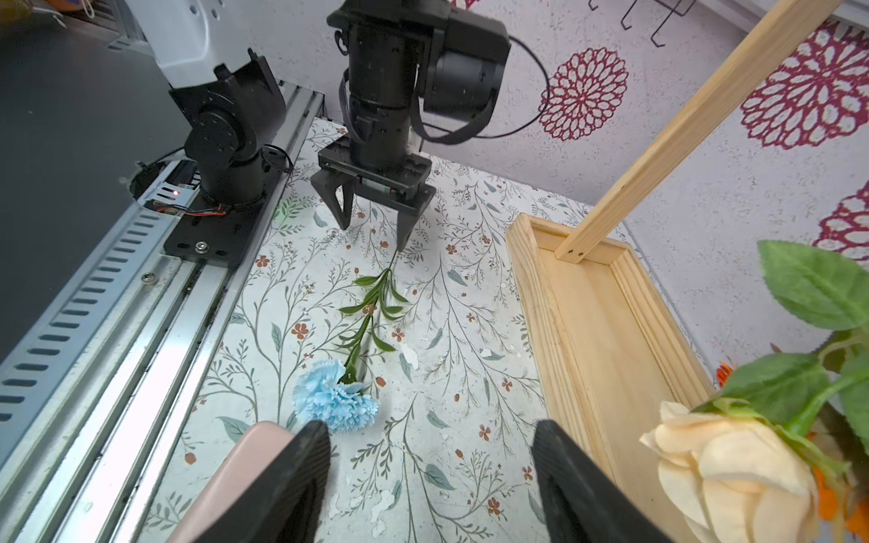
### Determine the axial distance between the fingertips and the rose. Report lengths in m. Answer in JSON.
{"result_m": 0.016}

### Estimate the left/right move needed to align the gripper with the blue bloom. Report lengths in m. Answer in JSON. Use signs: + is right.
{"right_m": -0.085}

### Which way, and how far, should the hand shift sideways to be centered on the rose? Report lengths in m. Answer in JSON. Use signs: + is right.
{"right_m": 0.129}

